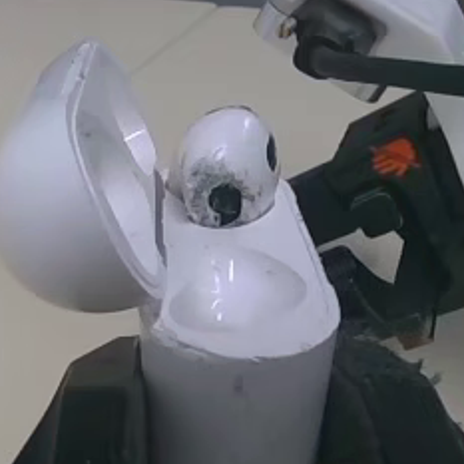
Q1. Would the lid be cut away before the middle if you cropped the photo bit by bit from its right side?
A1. no

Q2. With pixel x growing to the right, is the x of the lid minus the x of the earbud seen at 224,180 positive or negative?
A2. negative

